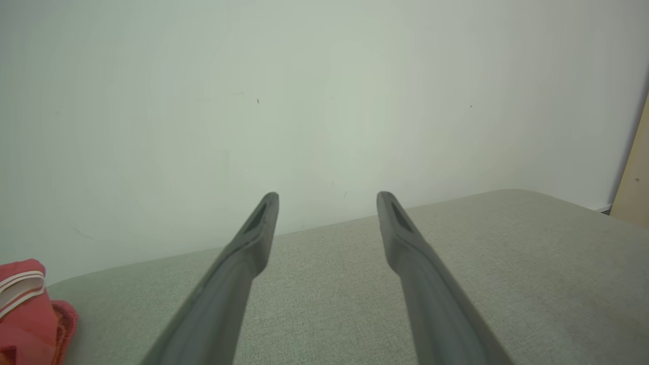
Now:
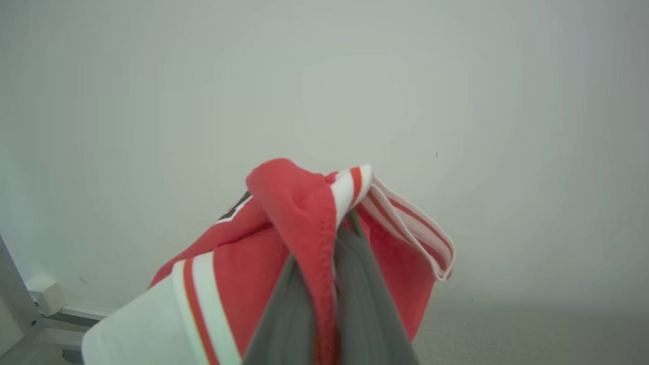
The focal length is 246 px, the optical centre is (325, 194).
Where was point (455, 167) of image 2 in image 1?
[285, 95]
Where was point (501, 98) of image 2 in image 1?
[303, 26]
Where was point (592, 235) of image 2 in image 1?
[414, 132]
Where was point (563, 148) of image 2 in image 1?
[368, 63]
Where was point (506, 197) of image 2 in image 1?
[337, 114]
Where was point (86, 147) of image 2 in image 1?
out of view
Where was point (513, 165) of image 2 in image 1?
[333, 84]
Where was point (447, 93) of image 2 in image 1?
[256, 27]
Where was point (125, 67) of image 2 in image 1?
out of view
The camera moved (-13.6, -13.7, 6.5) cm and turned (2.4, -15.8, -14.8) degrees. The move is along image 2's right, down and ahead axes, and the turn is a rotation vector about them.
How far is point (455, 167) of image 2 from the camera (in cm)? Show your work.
In image 1: (285, 95)
Lens distortion: small
With the camera's turn undone = (285, 95) rotated by (-2.4, 15.8, 14.8) degrees = (378, 108)
Shift in x = 378 − 455 = -77 px
Pixels from centre = 378 − 325 = 53 px
Depth = (focal length × move right − pixels from centre × move ahead) / shift = (246 × (-13.6) − 53 × 6.5) / (-77) = (-3345.6 − 344.5) / (-77) = -3690.1 / (-77) = 47.9 cm
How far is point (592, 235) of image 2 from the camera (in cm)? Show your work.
In image 1: (414, 132)
Lens distortion: too large to triangulate
Depth by eye ≈ 48.9 cm
